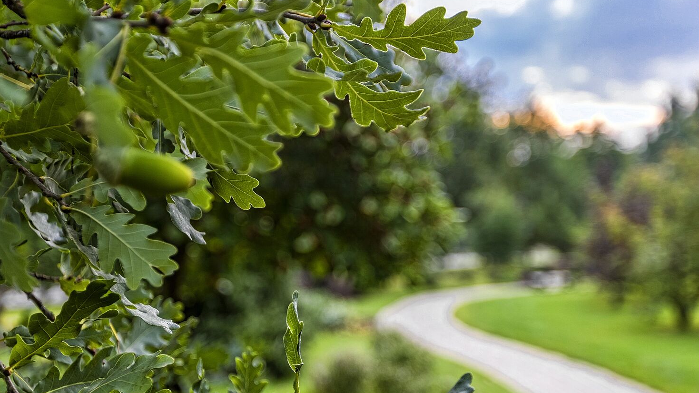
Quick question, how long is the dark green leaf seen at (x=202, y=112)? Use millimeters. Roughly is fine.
Roughly 76mm.
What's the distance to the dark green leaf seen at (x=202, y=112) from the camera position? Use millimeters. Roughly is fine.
Roughly 281mm.
